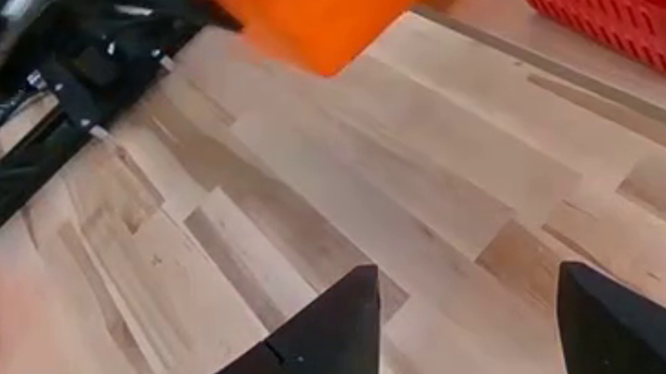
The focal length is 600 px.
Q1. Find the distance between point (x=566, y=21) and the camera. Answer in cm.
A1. 25.4 cm

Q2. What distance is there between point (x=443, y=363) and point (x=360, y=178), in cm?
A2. 17.2 cm

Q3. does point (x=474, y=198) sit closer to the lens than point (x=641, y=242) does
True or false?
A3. False

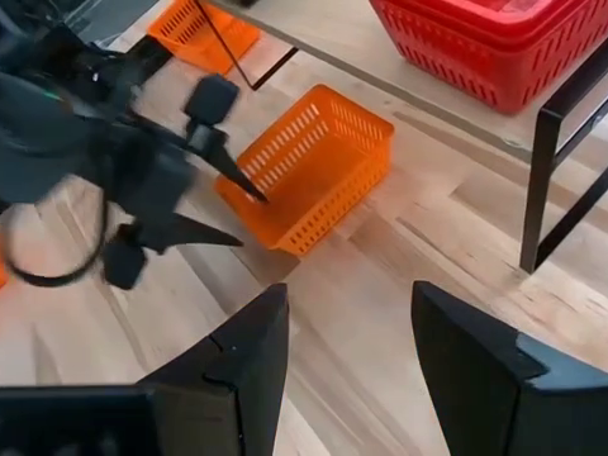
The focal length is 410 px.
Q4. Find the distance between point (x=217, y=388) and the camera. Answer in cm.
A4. 5.6 cm

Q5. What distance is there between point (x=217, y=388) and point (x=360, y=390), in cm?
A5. 29.9 cm

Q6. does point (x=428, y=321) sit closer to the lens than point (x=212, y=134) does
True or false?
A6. True

